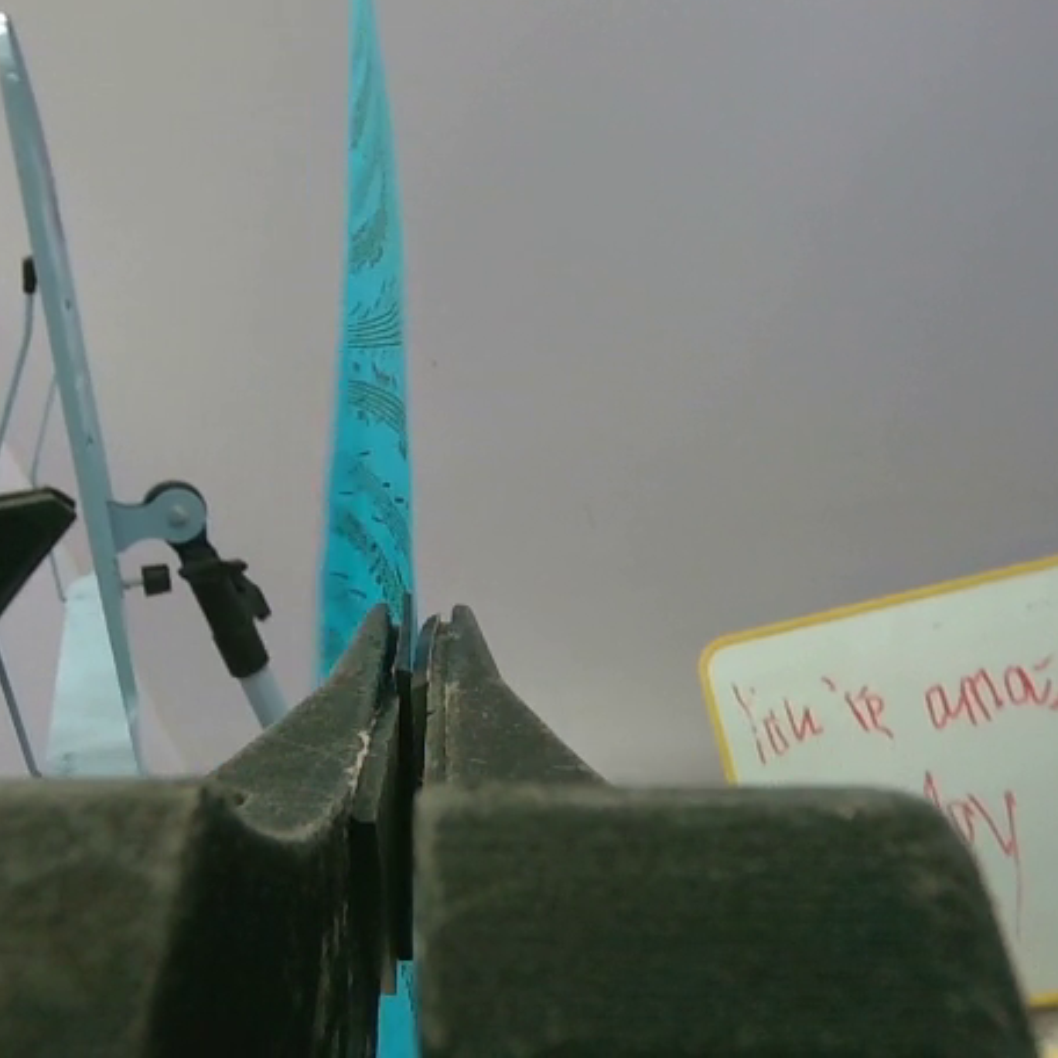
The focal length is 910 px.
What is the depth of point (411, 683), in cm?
10.8
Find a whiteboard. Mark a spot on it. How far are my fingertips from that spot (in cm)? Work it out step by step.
Where the fingertips would meet: at (430, 627), depth: about 14.9 cm
Whiteboard: at (1024, 697), depth: about 63.4 cm
Ahead = object depth - fingertip depth = 63.4 - 14.9 = 48.5 cm
Right of the fingertips: about 39.8 cm
Down from the fingertips: about 11.4 cm
Distance = sqrt(ahead^2 + right^2 + down^2) = sqrt(48.5^2 + 39.8^2 + 11.4^2) = 63.8 cm
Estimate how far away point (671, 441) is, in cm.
77.2
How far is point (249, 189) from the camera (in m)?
0.80
